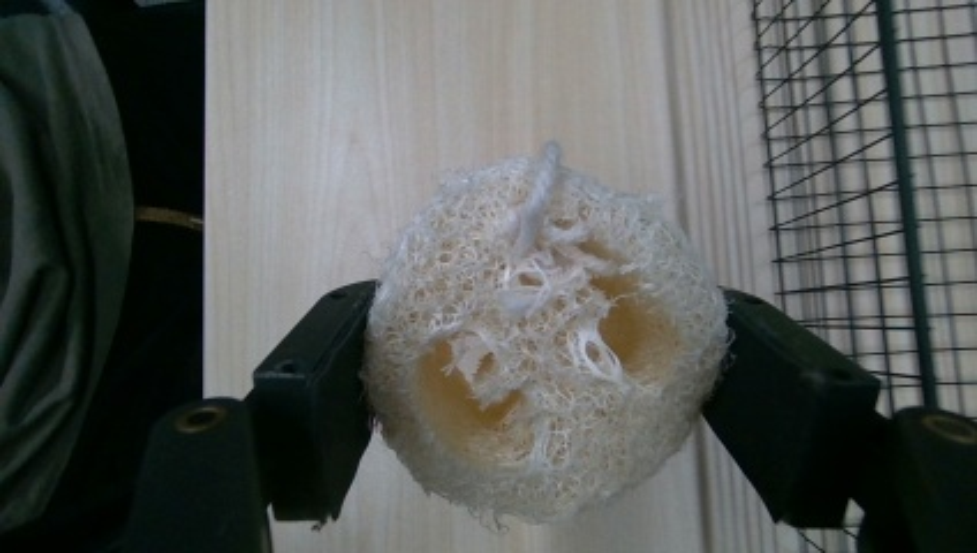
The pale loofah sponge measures 4.9 centimetres across.
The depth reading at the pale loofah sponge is 6.9 centimetres.
